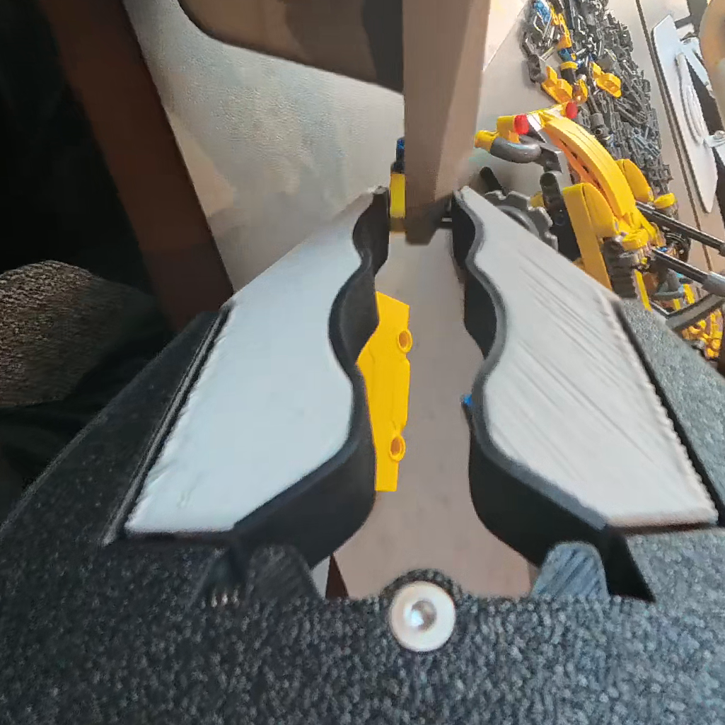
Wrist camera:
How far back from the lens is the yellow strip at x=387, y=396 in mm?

174

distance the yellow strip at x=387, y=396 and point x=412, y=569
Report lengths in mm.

55

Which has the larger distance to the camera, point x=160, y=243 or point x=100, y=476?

point x=160, y=243

